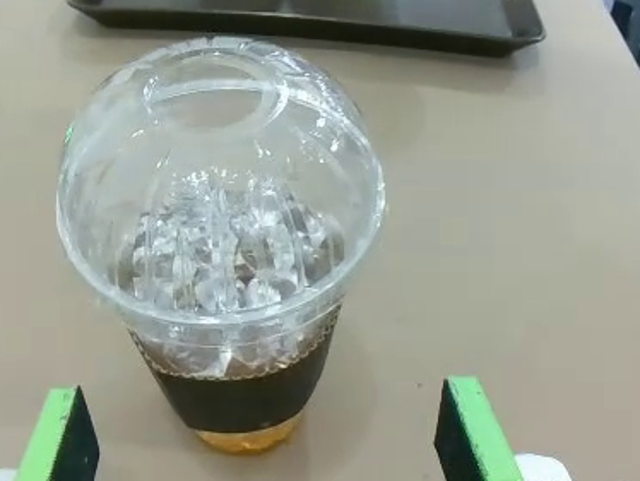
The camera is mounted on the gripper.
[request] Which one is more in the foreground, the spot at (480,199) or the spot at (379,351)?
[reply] spot at (379,351)
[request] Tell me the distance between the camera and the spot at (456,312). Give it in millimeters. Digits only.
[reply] 303
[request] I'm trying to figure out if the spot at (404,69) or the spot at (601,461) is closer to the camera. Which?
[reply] spot at (601,461)
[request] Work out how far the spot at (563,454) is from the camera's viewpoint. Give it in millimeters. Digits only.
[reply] 246
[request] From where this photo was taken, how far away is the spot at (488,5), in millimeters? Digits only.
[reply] 480
